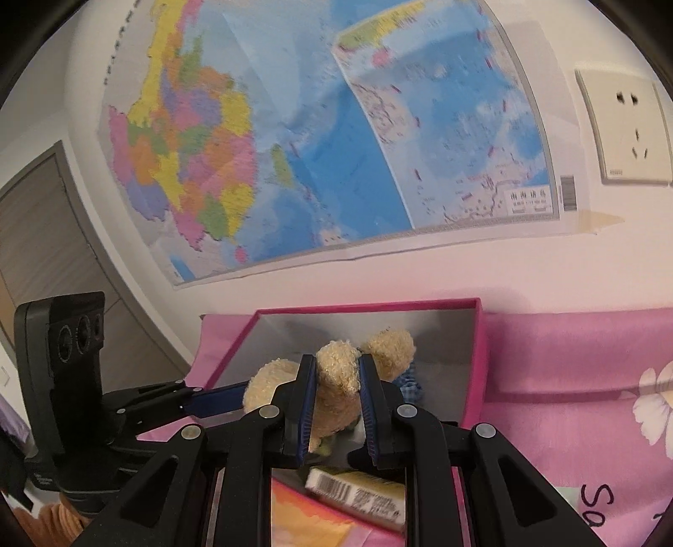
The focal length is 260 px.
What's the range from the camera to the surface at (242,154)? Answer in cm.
25 centimeters
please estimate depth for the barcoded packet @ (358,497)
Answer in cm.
12 centimeters
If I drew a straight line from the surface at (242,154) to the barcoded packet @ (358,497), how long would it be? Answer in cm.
33 centimeters
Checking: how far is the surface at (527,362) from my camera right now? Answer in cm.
19 centimeters
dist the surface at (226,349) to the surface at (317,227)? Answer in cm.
39 centimeters
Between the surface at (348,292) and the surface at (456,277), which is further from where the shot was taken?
the surface at (348,292)
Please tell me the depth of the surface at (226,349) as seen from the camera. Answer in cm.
53 centimeters
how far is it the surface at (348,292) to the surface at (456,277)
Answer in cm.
14 centimeters
